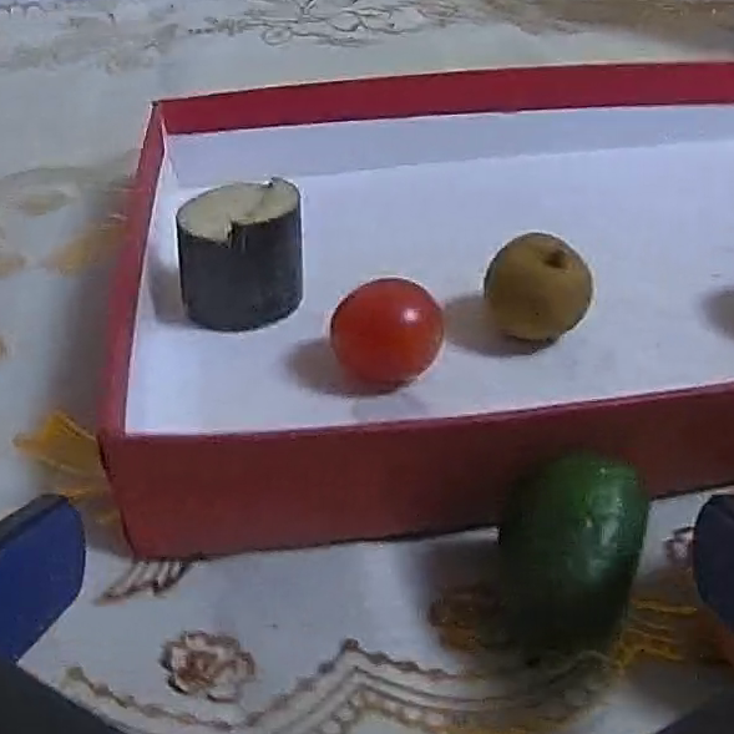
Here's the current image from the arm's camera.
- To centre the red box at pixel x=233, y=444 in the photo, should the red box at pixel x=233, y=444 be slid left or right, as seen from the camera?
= right
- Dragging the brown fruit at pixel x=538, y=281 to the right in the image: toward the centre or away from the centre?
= away from the centre
